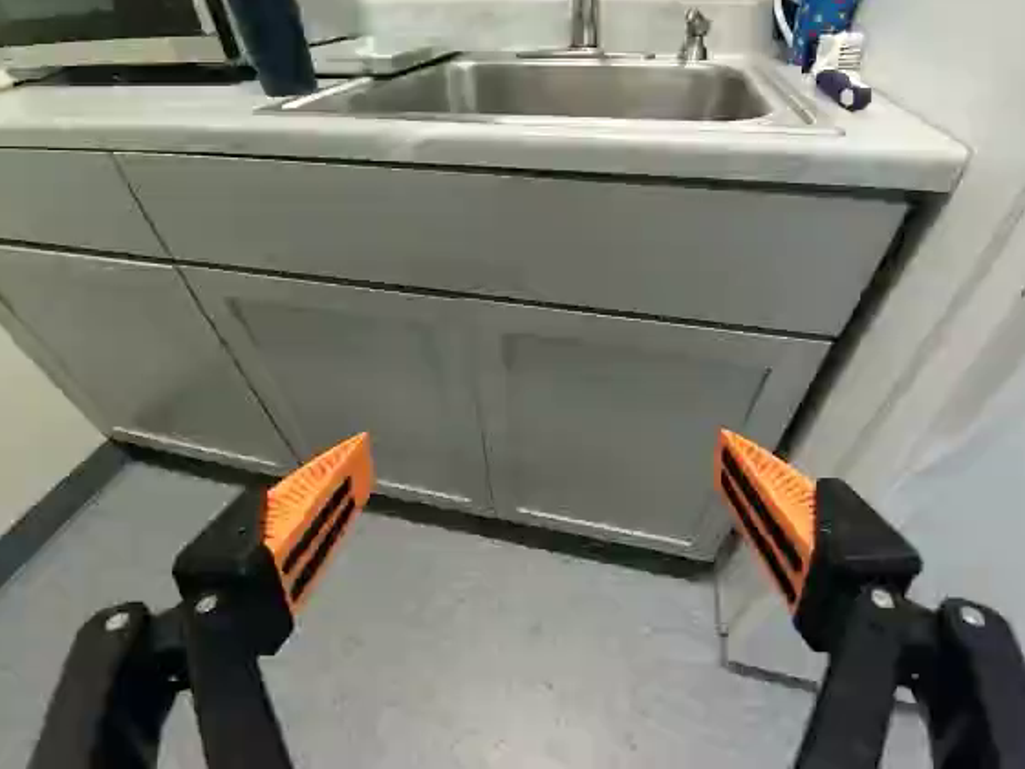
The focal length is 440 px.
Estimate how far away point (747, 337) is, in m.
0.517
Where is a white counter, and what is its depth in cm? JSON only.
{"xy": [103, 116], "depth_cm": 53.1}
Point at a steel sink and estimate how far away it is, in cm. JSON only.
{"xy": [542, 92], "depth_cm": 81.9}
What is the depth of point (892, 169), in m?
0.375
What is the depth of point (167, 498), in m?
1.053
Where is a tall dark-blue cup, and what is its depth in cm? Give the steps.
Location: (260, 13)
Opposite edges: (232, 21), (296, 5)
Span in the image = sqrt((296 - 232)^2 + (21 - 5)^2) = 66 px
Real span: about 8.2 cm
Distance = focal length * real span / span in the image = 440 * 8.2 / 66 = 54.7 cm
